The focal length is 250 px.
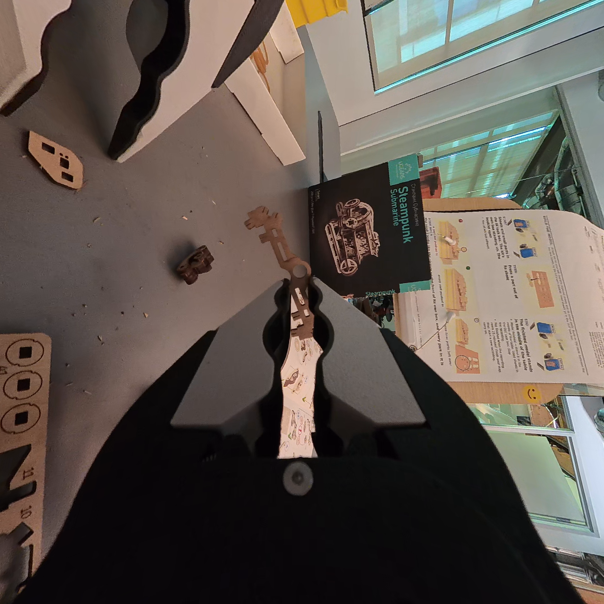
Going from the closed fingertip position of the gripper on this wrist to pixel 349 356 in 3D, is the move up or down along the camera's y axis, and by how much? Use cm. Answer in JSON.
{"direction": "down", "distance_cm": 3.1}

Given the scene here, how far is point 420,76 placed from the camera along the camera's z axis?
106.67 inches

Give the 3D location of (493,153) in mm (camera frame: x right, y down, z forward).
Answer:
(2719, -2116, 3600)

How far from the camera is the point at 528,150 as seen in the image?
3582mm

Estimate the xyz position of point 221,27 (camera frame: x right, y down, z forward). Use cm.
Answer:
(-3.6, -12.4, 11.5)

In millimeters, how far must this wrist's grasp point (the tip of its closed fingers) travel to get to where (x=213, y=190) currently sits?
125

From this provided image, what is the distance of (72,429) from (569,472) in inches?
193.68

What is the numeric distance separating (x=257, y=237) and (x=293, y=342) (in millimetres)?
123

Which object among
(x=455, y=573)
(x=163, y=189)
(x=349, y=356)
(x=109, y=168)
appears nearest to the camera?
(x=455, y=573)

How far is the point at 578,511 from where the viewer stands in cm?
286.2

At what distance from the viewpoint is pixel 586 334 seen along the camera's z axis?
0.382m

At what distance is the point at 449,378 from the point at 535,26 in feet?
12.402

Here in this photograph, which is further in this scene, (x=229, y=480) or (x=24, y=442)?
(x=24, y=442)

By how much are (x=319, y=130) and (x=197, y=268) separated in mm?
519

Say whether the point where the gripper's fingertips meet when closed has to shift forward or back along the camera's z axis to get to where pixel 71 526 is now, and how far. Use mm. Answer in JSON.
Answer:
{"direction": "back", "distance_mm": 106}

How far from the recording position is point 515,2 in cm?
221.2

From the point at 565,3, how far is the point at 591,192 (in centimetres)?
166.8

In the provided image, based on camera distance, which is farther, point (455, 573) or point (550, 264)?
point (550, 264)

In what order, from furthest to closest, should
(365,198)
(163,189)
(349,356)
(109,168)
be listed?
(365,198)
(163,189)
(109,168)
(349,356)

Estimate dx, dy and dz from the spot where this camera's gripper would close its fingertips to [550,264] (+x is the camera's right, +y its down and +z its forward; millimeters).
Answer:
(405, -48, 257)

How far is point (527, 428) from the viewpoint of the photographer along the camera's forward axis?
119.39 inches

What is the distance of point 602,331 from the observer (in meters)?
0.386

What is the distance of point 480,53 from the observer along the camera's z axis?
2.508 m

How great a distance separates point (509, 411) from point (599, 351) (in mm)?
3938

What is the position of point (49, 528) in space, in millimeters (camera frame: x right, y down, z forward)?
(-103, 92, 103)

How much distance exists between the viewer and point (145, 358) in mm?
146

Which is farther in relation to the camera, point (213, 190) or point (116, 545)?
point (213, 190)
